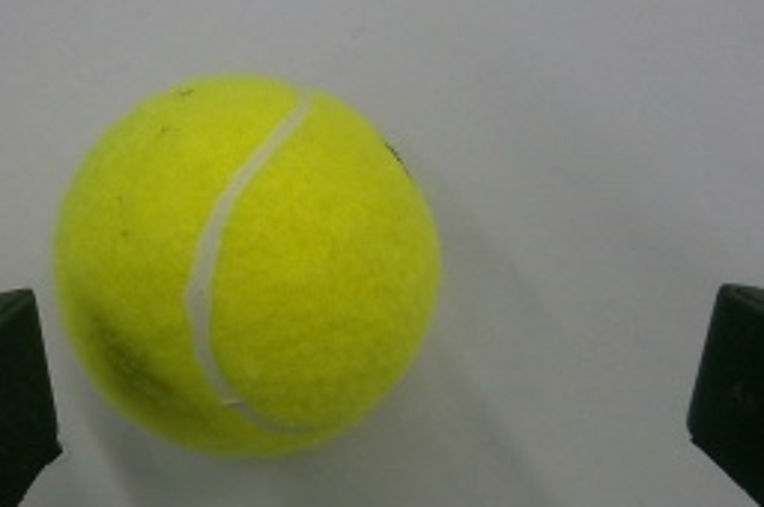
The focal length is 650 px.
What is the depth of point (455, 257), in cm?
15.6
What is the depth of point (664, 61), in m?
0.18
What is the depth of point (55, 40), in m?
0.18
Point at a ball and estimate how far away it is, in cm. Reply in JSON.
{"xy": [252, 263], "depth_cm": 8.7}
